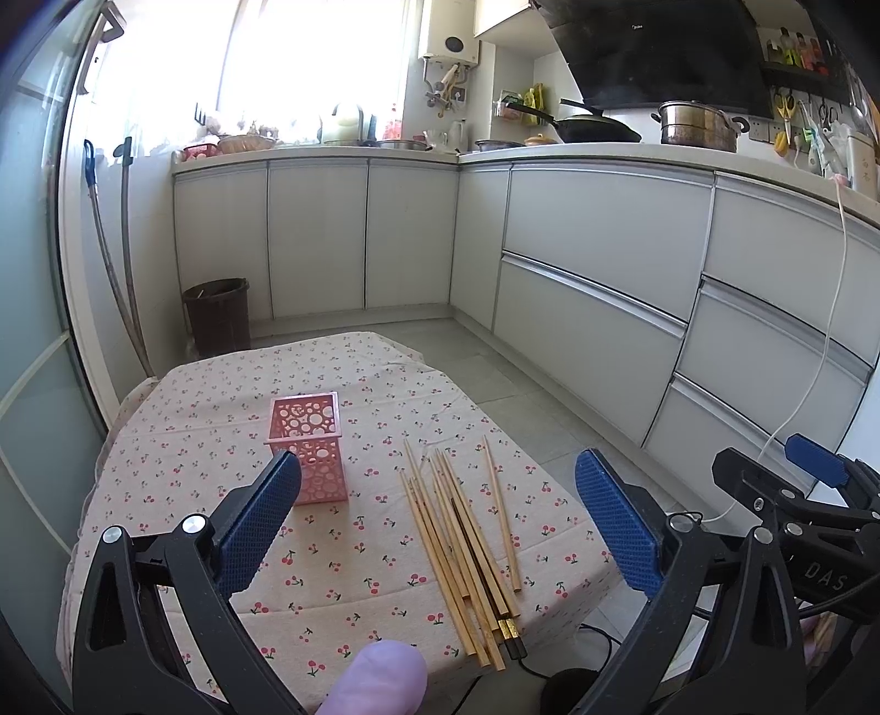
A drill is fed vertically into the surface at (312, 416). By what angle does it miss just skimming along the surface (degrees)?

8

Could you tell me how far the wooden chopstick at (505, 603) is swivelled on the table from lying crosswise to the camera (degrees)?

75

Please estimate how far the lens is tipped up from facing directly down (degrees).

63

